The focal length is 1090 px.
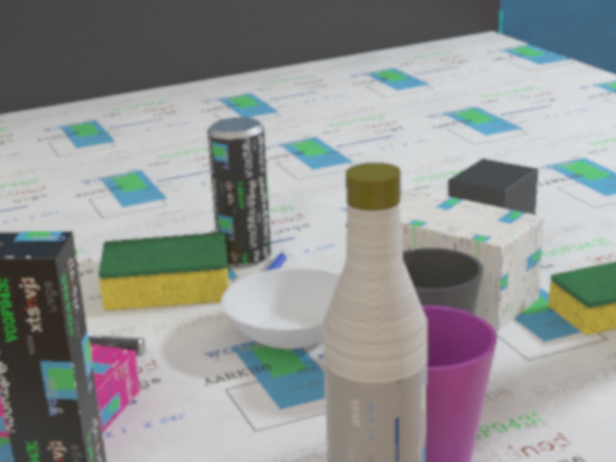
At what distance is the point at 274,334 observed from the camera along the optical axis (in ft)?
2.82

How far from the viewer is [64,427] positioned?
0.66 metres

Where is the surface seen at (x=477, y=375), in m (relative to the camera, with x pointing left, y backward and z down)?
(-0.106, -0.690, 0.091)

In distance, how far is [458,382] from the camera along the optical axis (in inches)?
26.92

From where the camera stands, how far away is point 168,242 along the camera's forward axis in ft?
3.30

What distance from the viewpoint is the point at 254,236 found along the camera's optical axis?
1.03m

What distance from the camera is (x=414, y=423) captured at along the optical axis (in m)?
0.64

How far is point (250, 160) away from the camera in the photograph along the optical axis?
99.9 centimetres

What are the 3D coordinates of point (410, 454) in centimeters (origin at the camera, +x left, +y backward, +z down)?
(-6.1, -64.9, 13.3)

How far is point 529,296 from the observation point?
942mm

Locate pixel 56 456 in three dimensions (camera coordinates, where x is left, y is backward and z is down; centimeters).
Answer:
(15.8, -67.0, 14.1)

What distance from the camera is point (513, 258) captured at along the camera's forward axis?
89.9 cm
